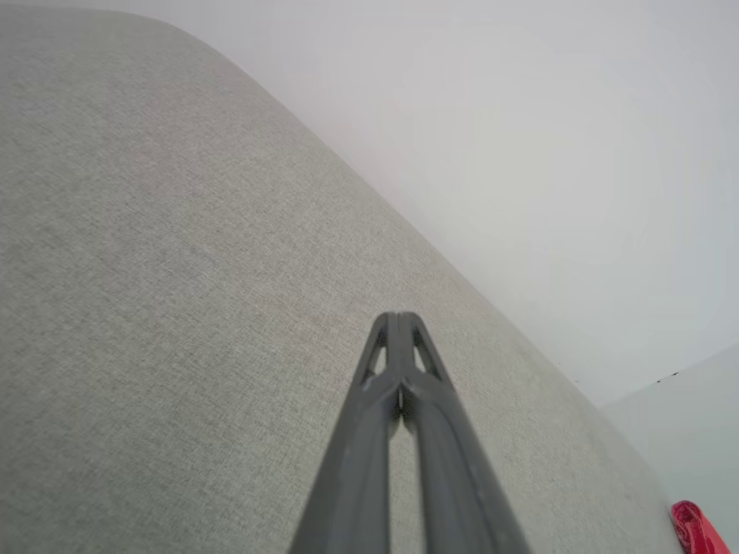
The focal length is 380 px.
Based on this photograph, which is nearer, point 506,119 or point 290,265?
point 290,265

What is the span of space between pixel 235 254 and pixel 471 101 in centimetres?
45.2

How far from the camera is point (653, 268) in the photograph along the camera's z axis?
0.624 meters

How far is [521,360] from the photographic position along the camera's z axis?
0.409 metres

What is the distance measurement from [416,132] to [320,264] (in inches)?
15.11

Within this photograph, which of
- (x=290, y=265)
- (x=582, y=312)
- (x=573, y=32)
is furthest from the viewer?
(x=582, y=312)

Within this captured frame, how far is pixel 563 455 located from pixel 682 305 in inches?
20.63

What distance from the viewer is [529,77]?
505mm

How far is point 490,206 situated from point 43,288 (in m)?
0.585

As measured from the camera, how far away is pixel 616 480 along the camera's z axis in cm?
38.6

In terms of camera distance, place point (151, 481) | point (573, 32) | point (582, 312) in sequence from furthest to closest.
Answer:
point (582, 312), point (573, 32), point (151, 481)

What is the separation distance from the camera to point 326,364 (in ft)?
0.773

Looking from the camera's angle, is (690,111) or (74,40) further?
(690,111)

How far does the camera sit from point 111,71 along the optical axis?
0.291 meters

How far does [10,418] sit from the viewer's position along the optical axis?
5.68 inches

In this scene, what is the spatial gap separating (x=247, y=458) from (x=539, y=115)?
564mm

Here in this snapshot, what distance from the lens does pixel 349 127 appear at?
0.599 metres

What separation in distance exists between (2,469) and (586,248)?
0.718 m

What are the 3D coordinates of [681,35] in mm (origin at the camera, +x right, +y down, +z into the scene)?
(393, -306, 423)

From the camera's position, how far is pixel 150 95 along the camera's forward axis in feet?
0.982

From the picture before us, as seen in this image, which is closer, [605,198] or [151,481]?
[151,481]

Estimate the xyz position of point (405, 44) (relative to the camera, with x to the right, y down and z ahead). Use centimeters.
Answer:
(5.0, -33.1, 52.1)

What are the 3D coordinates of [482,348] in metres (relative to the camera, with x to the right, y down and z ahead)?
(0.111, 0.069, 0.366)
